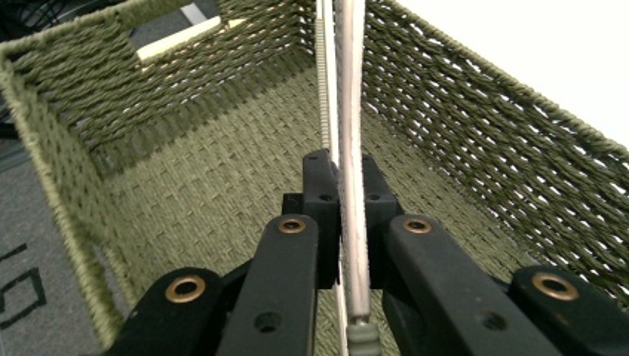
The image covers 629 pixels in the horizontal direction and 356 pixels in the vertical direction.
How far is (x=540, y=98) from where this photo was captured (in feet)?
0.632

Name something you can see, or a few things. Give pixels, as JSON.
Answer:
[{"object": "hanger", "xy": [350, 149]}]

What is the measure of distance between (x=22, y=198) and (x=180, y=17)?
3.065ft

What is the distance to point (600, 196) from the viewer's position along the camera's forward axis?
194mm

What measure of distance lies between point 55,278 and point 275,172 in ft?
3.352

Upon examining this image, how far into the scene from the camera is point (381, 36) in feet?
0.872

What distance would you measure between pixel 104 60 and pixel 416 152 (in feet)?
0.913

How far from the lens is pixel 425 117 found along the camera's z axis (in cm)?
27.6

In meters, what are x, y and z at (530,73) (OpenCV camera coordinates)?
(0.251, -0.122, 0.372)

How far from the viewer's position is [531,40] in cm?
40.0

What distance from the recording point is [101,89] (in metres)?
0.268

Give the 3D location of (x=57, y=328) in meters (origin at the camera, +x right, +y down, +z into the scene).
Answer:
(-0.708, 0.413, 0.878)

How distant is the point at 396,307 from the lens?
0.077 meters

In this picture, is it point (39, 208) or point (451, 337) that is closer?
point (451, 337)

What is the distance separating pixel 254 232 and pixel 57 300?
990mm

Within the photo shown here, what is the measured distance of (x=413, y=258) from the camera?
6.6 cm

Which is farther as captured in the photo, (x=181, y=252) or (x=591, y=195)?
(x=181, y=252)

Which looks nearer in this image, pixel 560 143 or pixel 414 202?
pixel 560 143
